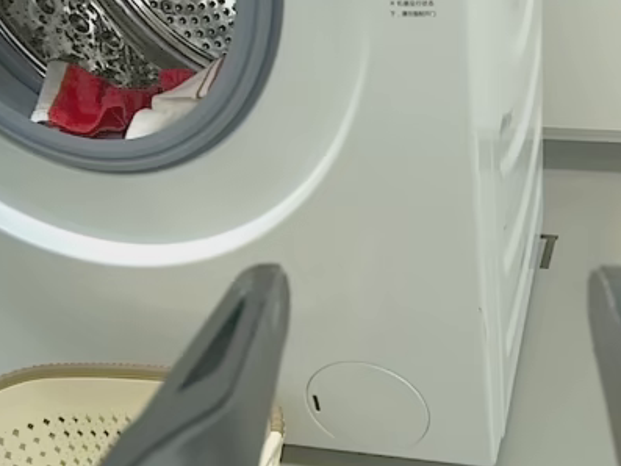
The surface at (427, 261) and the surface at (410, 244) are 18 millimetres apart.
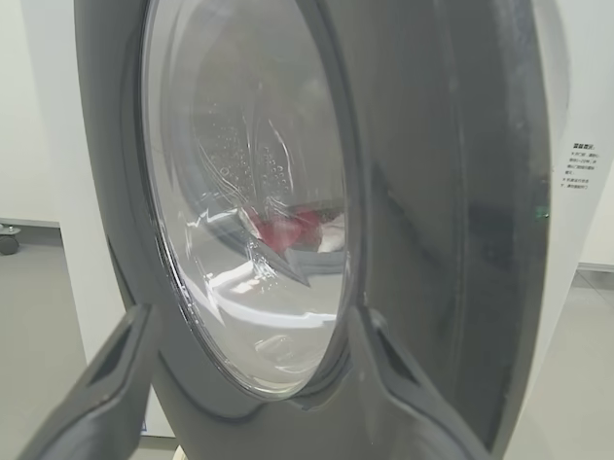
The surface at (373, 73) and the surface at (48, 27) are 440 millimetres apart.
